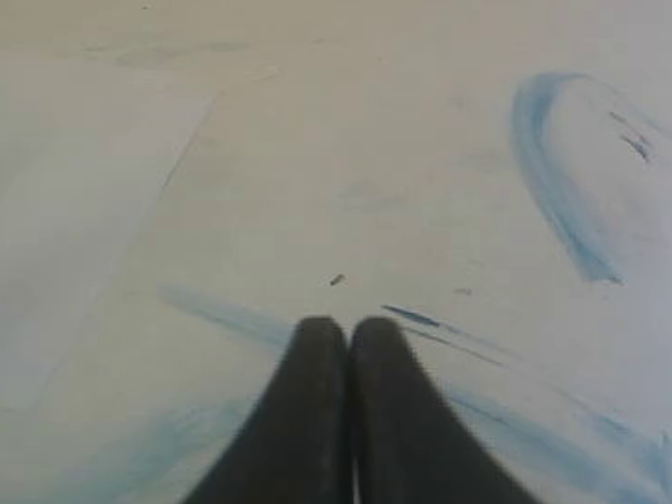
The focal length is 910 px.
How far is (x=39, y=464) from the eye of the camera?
299 millimetres

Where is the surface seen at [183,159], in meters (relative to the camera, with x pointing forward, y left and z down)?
(0.419, 0.071, -0.043)

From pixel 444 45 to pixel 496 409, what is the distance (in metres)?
0.25

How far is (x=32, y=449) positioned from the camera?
303 millimetres

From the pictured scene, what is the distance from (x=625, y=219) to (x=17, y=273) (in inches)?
9.94

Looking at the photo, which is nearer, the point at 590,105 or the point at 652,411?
the point at 652,411

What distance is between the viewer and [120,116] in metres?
0.44

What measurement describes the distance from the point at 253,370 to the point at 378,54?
23.1 centimetres

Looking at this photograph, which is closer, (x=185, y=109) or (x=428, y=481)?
(x=428, y=481)

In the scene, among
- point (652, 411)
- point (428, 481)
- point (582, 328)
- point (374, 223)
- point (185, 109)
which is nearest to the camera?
point (428, 481)

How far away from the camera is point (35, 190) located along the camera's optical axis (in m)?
0.40

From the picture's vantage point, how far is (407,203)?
15.66 inches

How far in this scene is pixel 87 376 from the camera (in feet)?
1.06

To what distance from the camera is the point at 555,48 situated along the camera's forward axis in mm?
501

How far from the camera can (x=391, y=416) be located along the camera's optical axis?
9.2cm

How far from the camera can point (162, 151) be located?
1.386ft

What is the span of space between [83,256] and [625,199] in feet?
0.77

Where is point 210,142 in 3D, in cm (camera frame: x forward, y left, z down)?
(42.9, 6.0, -5.2)

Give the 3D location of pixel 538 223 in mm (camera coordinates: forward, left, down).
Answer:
(390, -87, -12)

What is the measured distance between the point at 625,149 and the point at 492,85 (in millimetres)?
79

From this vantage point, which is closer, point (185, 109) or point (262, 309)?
point (262, 309)

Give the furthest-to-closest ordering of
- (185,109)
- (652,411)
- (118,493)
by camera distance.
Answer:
(185,109)
(652,411)
(118,493)

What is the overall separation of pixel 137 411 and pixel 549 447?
13.7 centimetres
